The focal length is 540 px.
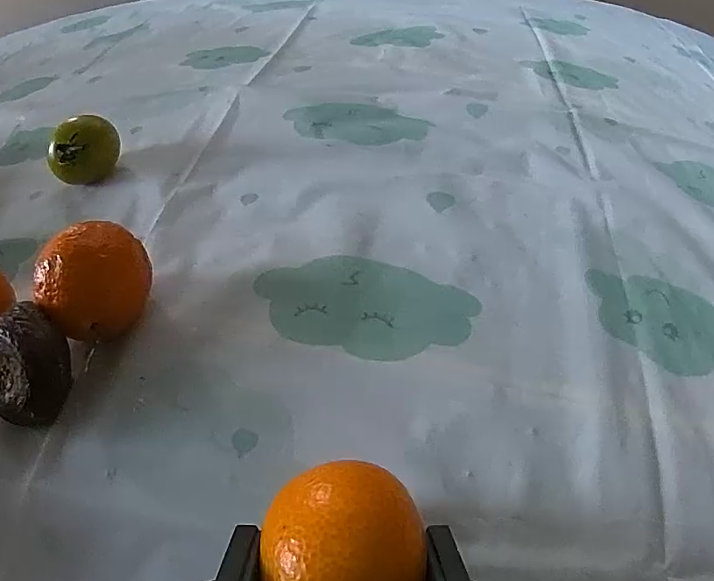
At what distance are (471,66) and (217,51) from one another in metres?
0.179

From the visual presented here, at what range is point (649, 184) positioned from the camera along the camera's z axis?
22.9 centimetres

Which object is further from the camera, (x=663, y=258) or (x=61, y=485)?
(x=663, y=258)

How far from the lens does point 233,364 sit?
6.30 inches

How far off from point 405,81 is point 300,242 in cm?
15.4

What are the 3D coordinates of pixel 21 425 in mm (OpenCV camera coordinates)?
(-106, 38, 142)

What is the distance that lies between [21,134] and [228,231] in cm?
22.2

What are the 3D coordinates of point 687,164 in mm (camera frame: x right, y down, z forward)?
(175, -77, 246)

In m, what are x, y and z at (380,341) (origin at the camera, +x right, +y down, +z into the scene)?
(0.007, 0.015, 0.164)

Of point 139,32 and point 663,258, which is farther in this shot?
point 139,32

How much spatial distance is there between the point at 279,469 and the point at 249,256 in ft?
0.283

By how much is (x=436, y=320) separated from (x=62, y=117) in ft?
0.964

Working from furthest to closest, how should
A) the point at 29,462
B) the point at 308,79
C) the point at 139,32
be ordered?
the point at 139,32 → the point at 308,79 → the point at 29,462

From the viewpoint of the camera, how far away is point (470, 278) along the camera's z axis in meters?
0.183

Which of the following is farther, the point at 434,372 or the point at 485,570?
the point at 434,372

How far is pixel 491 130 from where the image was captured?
0.844 feet

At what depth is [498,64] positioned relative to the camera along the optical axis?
32.4 centimetres

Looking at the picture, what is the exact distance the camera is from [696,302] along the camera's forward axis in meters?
0.175

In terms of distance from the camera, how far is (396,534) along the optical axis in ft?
0.301

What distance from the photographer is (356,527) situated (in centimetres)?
9.0

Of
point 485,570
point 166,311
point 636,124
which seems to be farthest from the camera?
point 636,124

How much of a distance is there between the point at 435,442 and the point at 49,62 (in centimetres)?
49.7

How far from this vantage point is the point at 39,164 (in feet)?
0.882
